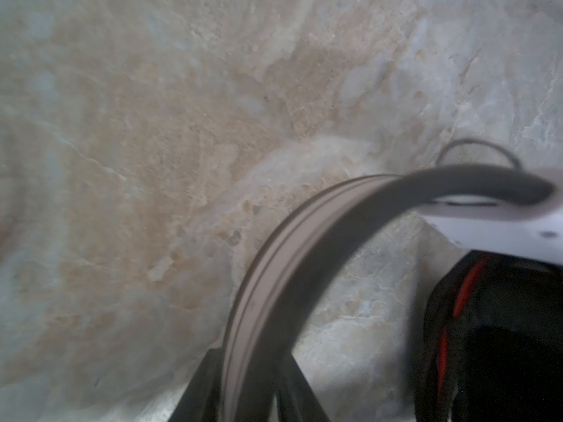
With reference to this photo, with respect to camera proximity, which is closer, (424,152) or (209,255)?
(209,255)

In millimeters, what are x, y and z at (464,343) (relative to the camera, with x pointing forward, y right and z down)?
(125, 87, 60)

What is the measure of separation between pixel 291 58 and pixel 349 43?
1.44 inches

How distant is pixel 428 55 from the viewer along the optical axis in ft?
0.515

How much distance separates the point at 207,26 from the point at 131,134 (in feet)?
0.168

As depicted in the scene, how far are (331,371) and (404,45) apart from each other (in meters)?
0.170

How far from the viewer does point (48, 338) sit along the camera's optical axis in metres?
0.067

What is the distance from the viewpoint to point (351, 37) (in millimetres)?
130

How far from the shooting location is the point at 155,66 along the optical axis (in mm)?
85

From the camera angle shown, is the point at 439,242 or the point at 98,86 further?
the point at 439,242

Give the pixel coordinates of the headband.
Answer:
(286,263)

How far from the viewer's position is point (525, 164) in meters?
0.209

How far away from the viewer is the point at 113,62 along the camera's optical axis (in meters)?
0.078

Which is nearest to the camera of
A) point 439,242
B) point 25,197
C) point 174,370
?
point 25,197

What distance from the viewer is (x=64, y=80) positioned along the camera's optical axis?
7.1cm

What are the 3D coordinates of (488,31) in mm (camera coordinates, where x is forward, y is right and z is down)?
(185, 133, -110)

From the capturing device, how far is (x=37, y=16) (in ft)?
0.224

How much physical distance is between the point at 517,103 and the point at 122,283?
0.908 ft
